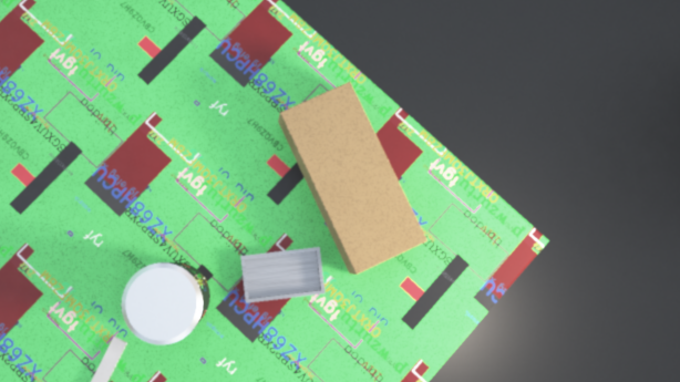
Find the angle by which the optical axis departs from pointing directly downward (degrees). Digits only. 9
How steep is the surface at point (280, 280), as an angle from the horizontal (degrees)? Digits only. 0
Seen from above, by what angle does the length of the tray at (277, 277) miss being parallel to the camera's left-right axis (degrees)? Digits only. 7
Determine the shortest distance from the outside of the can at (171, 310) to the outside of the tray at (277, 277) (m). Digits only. 0.034
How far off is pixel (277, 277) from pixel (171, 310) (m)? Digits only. 0.151
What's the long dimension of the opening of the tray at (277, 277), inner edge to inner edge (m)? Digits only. 0.071
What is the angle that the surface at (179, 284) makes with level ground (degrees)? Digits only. 0
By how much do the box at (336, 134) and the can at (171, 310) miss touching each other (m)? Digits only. 0.130
